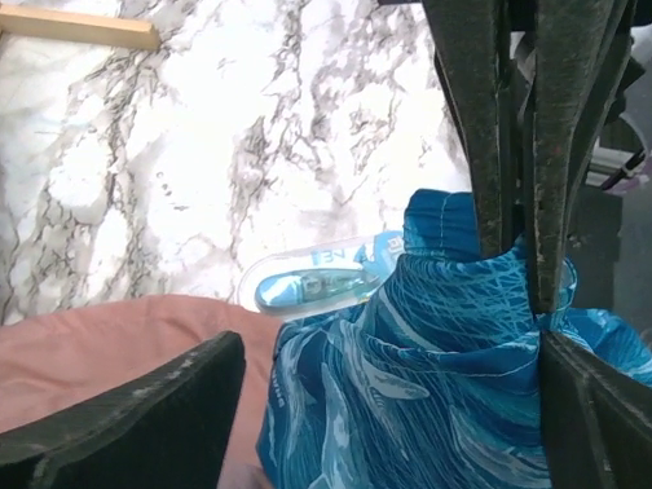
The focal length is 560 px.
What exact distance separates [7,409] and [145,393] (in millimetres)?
325

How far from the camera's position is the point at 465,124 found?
11.1 cm

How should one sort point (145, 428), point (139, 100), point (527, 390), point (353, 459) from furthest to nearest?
point (139, 100), point (353, 459), point (527, 390), point (145, 428)

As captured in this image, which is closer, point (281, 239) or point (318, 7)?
point (281, 239)

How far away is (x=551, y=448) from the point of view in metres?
0.119

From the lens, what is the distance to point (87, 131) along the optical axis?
511 millimetres

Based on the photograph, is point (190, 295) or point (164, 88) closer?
point (190, 295)

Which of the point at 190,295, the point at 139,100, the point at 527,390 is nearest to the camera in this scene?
the point at 527,390

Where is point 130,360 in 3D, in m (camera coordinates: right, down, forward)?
(-0.141, 0.085, 0.431)

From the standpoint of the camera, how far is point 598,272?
1.486 ft

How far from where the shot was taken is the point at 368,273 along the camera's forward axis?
453 mm

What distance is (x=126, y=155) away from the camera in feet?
1.647

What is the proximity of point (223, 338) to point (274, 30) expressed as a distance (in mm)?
473

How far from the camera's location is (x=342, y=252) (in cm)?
46.6

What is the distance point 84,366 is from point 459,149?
1.148 feet

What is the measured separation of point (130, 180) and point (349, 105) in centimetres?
19.9

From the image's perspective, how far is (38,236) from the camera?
474 mm

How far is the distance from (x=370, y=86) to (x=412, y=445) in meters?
0.424

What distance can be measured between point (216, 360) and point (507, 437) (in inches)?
2.92

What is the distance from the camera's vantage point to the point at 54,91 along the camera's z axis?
52.7 cm

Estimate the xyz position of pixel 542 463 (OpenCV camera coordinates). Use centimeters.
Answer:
(5.6, 5.7, 13.4)

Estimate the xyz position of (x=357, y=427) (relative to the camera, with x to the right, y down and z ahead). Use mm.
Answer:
(11, 62, 186)

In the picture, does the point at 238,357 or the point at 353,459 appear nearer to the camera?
the point at 238,357
